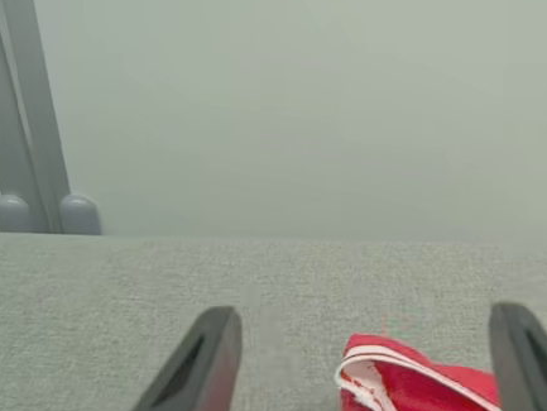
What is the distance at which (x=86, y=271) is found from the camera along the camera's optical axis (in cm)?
38.4

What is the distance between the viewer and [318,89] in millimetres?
662

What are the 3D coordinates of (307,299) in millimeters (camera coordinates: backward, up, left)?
(-363, -55, -20)

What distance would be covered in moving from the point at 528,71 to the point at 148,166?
42.1 cm

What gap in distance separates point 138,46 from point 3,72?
0.142 metres

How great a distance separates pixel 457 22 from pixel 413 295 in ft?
1.187

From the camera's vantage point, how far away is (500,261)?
0.416m

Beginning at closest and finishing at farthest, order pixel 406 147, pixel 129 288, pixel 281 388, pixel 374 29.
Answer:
pixel 281 388
pixel 129 288
pixel 374 29
pixel 406 147

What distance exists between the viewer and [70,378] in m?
0.298

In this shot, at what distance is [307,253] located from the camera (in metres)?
0.414

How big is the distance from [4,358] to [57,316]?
0.038 meters

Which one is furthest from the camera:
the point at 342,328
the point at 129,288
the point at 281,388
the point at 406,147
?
the point at 406,147

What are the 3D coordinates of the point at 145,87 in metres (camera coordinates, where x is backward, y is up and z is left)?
(-0.670, 0.118, 0.129)

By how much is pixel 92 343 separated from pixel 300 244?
156mm

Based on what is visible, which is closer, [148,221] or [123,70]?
[123,70]

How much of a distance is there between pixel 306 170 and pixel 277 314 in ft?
1.230

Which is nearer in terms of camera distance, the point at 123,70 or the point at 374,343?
the point at 374,343

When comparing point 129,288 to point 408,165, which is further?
point 408,165

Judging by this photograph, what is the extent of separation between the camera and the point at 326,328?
0.338 metres

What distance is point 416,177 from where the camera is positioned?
27.79 inches

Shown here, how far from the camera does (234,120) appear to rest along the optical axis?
0.682 meters

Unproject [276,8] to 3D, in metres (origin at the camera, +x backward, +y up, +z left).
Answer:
(-0.626, 0.188, -0.004)

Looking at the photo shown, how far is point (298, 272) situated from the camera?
1.281 ft
